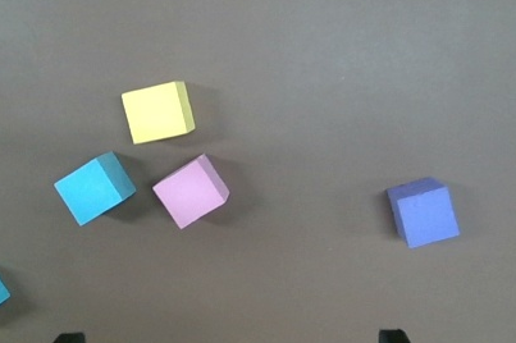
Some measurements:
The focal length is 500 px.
**Question:** Trimming the image from the top edge downward, which of the light blue block at pixel column 100, row 186 or the yellow cube at pixel column 159, row 113 stays visible longer? Answer in JSON.
**Answer:** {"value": "the light blue block"}

**Question:** If the yellow cube at pixel column 159, row 113 slid a bit rightward in the camera's view, would the room between it and the gripper become smaller or larger? Answer in JSON.
**Answer:** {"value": "smaller"}

